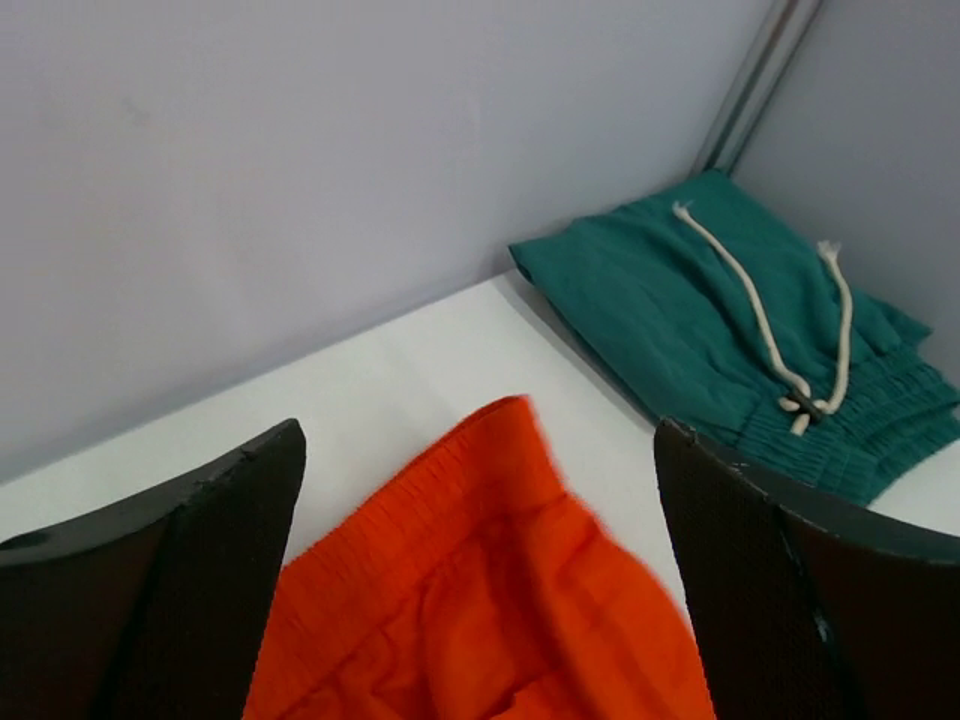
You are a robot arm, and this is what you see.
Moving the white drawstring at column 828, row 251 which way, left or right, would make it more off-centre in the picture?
right
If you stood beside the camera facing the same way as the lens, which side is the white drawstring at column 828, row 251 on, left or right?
right
